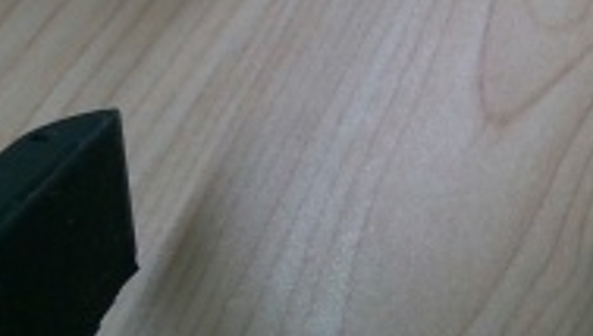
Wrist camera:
(1) Compare the depth of pixel (39, 7) and pixel (243, 271). Which is farther?
A) pixel (39, 7)
B) pixel (243, 271)
Solution: A
(2) How far away from the viewer does pixel (343, 193) sit?
A) 23.4 cm
B) 11.1 cm
C) 33.9 cm
D) 16.1 cm
Solution: B
(3) How far is pixel (189, 86) from me, looking through this camera?
A) 12.1 cm
B) 26.1 cm
C) 56.3 cm
D) 5.6 cm
Solution: A
(4) What depth would a depth sensor at the camera report for pixel (346, 334)?
A) 15.6 cm
B) 10.5 cm
Solution: B
